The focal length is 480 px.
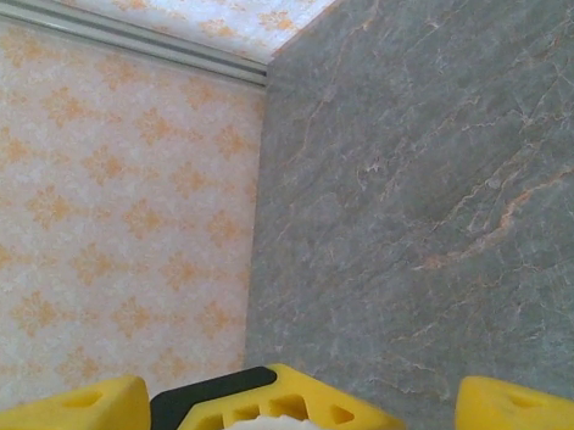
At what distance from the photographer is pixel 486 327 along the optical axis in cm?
32.7

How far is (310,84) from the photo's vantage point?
0.62 meters

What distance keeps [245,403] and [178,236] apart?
2.023ft

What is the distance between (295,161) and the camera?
2.053 feet

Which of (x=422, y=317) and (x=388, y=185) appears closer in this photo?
(x=422, y=317)

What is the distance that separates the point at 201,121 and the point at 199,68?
3.19 inches

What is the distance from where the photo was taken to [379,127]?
469mm

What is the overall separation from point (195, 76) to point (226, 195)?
0.642 ft

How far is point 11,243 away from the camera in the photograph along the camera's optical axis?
2.072ft

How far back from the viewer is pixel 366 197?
476 mm

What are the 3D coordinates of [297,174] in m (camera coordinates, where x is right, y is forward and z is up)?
(0.014, 0.617, 0.052)

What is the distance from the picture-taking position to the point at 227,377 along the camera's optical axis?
0.466 ft

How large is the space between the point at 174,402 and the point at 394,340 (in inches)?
11.95

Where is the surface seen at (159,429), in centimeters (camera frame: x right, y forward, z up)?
(-3.7, 13.6, -6.2)

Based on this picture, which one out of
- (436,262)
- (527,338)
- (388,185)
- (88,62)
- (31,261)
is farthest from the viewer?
(88,62)

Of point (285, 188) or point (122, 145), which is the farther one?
point (122, 145)

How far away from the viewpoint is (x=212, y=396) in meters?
0.14

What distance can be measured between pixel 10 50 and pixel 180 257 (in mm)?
365

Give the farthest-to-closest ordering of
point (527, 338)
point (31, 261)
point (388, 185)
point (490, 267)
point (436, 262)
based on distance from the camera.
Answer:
point (31, 261) → point (388, 185) → point (436, 262) → point (490, 267) → point (527, 338)

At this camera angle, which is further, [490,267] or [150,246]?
[150,246]

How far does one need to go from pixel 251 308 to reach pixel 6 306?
32.1 centimetres

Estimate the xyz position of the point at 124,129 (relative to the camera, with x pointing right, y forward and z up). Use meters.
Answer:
(-0.239, 0.709, 0.125)

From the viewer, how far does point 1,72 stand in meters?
0.64
